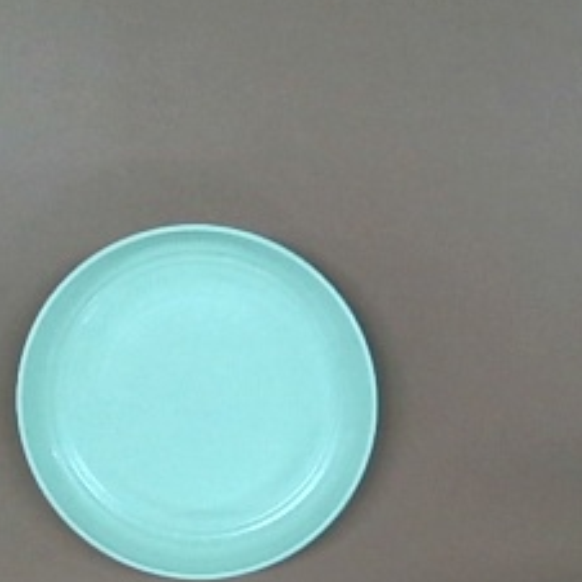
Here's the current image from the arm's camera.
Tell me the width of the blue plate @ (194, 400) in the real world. approx. 19.8 centimeters
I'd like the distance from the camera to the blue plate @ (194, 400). approx. 56.7 centimeters
